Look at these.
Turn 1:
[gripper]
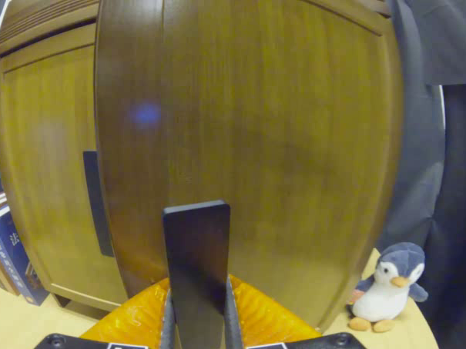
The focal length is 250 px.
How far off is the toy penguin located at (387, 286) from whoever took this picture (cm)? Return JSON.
{"answer_cm": 35.9}
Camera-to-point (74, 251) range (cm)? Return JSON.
{"answer_cm": 30.9}
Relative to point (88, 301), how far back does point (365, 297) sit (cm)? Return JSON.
{"answer_cm": 5.9}
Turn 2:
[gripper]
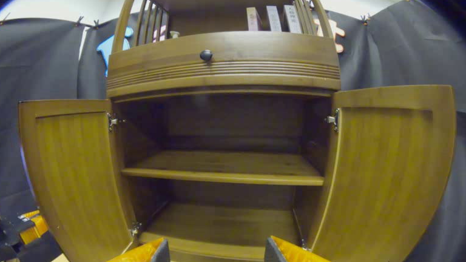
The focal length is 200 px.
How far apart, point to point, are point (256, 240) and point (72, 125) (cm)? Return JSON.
{"answer_cm": 66.9}
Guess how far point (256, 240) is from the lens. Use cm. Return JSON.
{"answer_cm": 55.3}
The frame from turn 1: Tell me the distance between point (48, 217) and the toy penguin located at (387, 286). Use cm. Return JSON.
{"answer_cm": 60.9}
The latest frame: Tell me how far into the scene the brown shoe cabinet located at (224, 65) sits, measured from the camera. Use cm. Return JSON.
{"answer_cm": 41.0}
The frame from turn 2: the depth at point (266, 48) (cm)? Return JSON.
{"answer_cm": 39.9}
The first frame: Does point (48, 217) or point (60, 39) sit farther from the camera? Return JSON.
{"answer": "point (48, 217)"}
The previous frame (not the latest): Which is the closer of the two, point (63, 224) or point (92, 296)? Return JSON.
{"answer": "point (63, 224)"}
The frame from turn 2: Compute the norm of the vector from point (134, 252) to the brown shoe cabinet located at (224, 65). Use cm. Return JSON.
{"answer_cm": 41.1}
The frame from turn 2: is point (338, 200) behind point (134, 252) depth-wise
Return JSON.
{"answer": true}
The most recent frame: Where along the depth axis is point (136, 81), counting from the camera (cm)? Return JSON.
{"answer_cm": 43.1}
